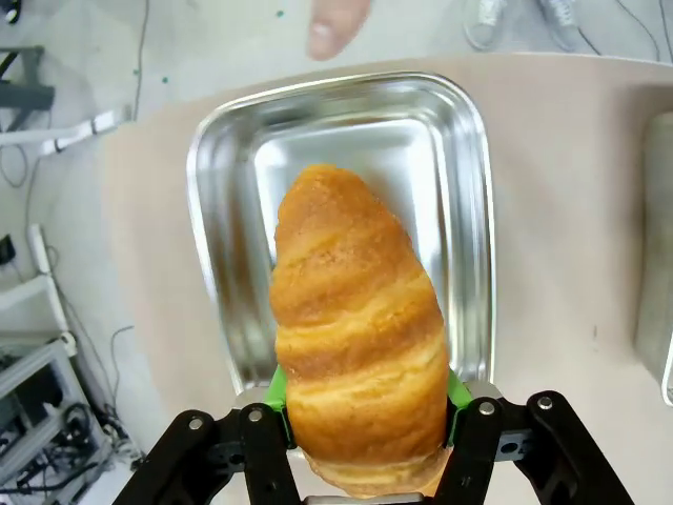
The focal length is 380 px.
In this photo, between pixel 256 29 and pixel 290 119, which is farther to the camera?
pixel 256 29

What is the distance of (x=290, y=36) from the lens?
1002 millimetres

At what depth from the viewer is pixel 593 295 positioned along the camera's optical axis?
200mm

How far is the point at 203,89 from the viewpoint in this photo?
1.087 meters

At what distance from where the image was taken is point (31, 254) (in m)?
1.340

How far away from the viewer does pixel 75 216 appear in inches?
49.17

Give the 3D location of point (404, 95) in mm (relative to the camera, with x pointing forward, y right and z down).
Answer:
(159, 30, -73)

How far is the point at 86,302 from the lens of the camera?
134.6 centimetres

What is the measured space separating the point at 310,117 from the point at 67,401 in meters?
1.750

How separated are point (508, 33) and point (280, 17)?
26.53 inches

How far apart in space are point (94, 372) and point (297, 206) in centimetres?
182.7

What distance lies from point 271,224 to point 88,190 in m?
1.367

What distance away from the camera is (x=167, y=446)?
0.286ft

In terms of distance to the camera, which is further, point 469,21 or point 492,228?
point 469,21

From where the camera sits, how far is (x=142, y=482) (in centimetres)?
7.4

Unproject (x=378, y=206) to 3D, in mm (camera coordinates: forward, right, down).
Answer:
(107, 12, -15)

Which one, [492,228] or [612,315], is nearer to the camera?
[492,228]

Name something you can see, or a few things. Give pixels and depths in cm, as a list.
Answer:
- bread (358, 336): 9.6 cm
- container (210, 210): 17.0 cm
